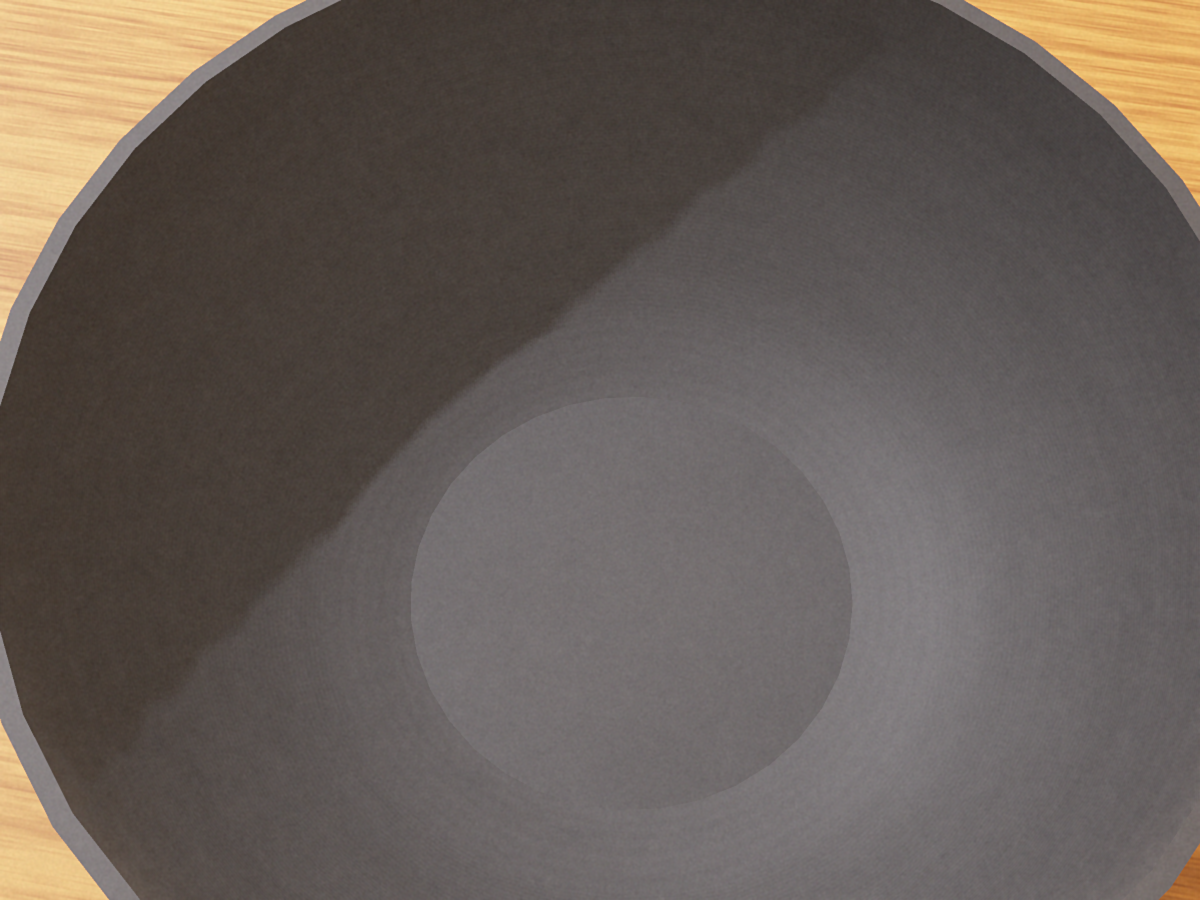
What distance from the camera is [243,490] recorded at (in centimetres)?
31.8

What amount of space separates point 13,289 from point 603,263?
112mm

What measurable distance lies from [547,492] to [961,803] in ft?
0.29

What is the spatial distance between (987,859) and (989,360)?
0.09 m

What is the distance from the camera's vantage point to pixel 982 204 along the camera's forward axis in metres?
0.32

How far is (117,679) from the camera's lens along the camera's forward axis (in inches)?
11.20

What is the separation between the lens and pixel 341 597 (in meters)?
0.32

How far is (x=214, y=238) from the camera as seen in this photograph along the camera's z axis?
0.31 metres

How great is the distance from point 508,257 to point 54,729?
12.2cm

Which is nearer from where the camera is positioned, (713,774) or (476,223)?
(713,774)

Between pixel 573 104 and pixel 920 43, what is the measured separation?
0.06 m

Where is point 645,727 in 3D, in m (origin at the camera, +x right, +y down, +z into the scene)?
(0.008, 0.046, 0.313)

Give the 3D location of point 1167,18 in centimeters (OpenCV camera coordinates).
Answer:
(11.4, -8.6, 37.9)

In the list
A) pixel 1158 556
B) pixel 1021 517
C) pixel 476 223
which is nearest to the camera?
pixel 1158 556

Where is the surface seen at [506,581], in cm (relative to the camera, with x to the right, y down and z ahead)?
(-1.6, 2.3, 32.5)

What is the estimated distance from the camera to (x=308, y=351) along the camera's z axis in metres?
0.33

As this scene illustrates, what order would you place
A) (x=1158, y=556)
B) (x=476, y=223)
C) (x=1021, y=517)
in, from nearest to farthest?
1. (x=1158, y=556)
2. (x=1021, y=517)
3. (x=476, y=223)

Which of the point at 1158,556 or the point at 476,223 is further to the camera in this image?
the point at 476,223

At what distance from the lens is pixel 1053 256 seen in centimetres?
31.1

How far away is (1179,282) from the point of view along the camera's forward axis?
11.33 inches

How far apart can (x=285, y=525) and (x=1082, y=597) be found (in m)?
0.13

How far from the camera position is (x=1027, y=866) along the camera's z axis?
275 mm
